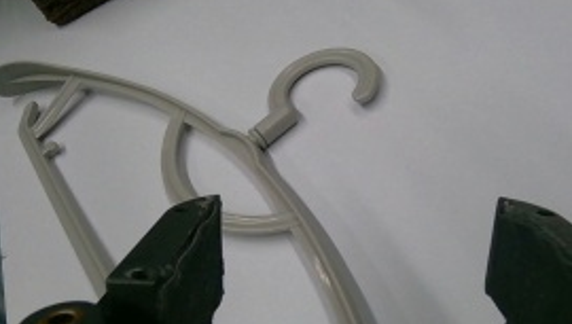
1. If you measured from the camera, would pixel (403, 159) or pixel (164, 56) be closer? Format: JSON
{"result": "pixel (403, 159)"}
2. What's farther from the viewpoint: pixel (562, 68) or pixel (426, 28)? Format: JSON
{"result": "pixel (426, 28)"}
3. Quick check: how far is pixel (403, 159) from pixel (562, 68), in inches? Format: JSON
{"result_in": 3.7}
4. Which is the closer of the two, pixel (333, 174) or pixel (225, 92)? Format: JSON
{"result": "pixel (333, 174)"}
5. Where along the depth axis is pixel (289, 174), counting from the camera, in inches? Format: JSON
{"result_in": 9.5}
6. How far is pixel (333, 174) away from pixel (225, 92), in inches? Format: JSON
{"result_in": 4.1}
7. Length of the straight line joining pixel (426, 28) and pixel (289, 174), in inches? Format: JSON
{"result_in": 5.0}
